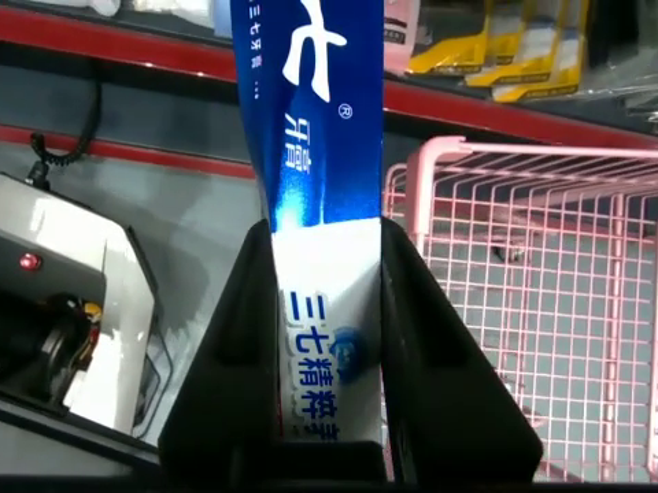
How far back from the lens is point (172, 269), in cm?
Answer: 99.8
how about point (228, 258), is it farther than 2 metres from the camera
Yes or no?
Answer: no
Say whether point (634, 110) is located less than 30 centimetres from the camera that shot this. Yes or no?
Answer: no
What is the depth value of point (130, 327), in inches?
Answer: 29.8
